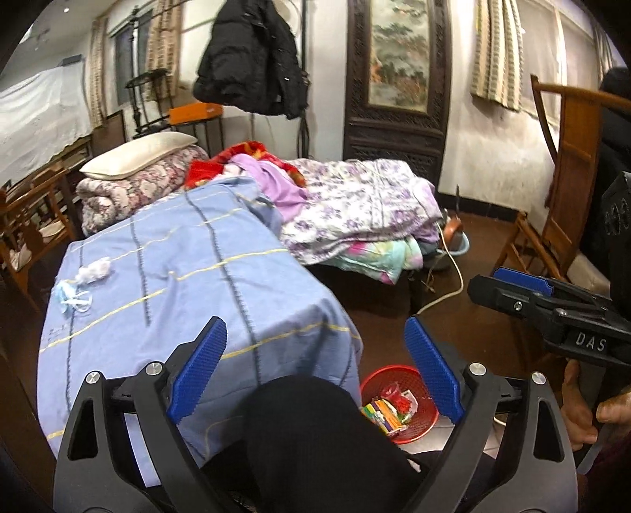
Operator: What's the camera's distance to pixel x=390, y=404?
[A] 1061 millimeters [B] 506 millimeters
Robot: B
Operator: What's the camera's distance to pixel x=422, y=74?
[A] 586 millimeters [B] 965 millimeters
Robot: B
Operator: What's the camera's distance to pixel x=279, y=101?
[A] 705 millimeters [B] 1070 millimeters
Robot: B
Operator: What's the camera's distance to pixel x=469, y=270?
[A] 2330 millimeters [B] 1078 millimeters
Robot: B
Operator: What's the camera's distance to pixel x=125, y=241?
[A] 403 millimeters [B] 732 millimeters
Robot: A
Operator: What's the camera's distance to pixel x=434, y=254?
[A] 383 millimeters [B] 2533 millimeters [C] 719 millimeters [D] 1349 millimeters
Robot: C
